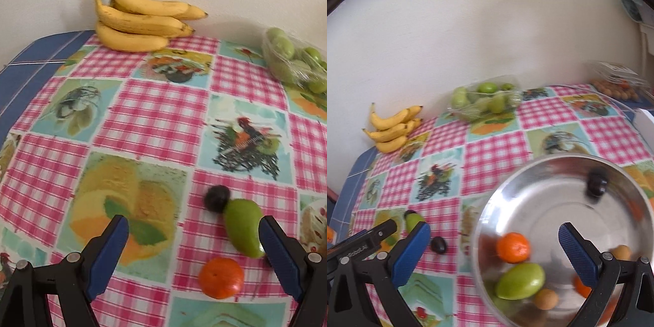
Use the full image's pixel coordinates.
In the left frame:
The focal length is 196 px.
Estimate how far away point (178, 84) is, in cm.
26.5
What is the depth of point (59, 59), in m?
0.296
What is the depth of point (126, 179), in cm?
19.2
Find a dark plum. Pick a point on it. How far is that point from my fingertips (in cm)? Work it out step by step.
Where the fingertips would meet: pixel (192, 217), depth ≈ 13.1 cm
Dark plum: pixel (217, 199), depth ≈ 17.2 cm
Ahead = object depth − fingertip depth = 17.2 − 13.1 = 4.1 cm
Right of the fingertips ≈ 2.3 cm
Down from the fingertips ≈ -0.5 cm
Straight-line distance = √(ahead² + right² + down²) = √(4.1² + 2.3² + (-0.5)²) = 4.7 cm
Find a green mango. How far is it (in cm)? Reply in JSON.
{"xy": [242, 235], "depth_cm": 14.9}
